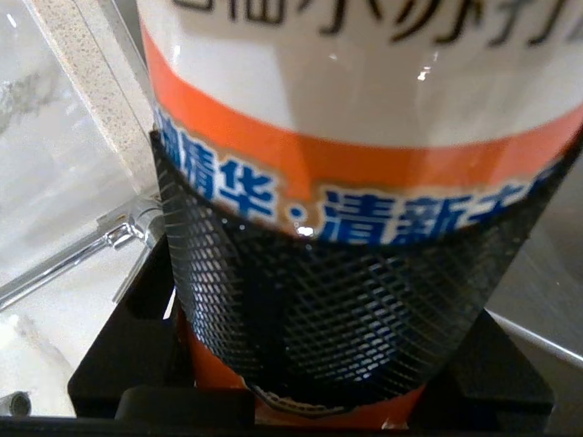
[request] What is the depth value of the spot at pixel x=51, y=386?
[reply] 21.4 inches
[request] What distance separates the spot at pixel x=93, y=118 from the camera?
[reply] 18.2 inches
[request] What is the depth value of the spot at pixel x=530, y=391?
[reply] 3.1 inches
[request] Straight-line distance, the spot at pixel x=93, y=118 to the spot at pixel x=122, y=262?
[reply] 7.8 inches
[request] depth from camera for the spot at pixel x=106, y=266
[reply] 20.5 inches
